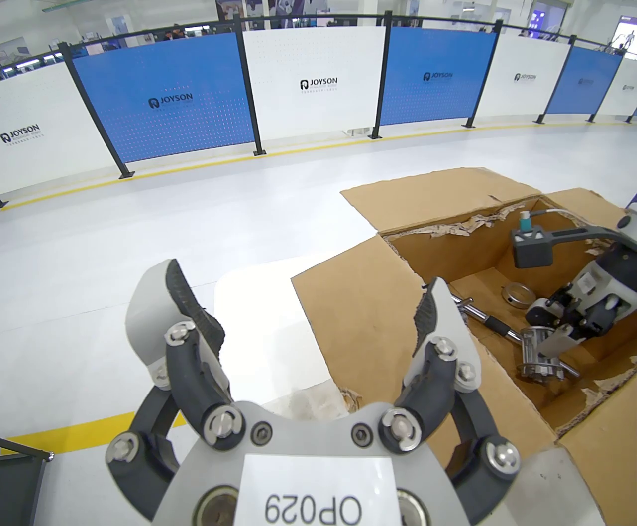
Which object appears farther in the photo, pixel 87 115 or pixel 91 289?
pixel 87 115

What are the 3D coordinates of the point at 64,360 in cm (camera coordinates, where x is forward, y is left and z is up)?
(100.6, 111.1, -42.3)

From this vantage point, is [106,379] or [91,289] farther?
[91,289]

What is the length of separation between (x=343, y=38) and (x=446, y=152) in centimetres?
156.6

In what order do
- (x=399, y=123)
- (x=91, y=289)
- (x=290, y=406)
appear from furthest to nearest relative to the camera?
(x=399, y=123) → (x=91, y=289) → (x=290, y=406)

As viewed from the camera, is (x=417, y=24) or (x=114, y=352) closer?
(x=114, y=352)

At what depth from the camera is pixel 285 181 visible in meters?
2.167

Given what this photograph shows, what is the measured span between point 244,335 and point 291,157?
2.542 meters

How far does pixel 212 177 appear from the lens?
2.289 metres

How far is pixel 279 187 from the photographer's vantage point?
2.087m

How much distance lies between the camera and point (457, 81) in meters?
2.704

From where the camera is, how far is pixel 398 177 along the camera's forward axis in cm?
217.8

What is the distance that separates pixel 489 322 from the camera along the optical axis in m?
0.364

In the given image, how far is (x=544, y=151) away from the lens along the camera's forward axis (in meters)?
2.656

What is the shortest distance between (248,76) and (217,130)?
1.932 ft

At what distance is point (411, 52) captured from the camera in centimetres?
238.4

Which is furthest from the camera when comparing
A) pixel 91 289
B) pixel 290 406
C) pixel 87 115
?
pixel 87 115

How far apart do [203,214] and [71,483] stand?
1.594 m

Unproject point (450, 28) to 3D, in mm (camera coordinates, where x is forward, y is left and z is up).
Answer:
(2349, -1541, 2595)

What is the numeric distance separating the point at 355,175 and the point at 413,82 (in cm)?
149.5

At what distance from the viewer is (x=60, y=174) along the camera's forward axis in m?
2.236

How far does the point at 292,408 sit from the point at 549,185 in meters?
3.007

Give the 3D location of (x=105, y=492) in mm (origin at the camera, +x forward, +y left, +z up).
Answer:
(689, 667, -736)
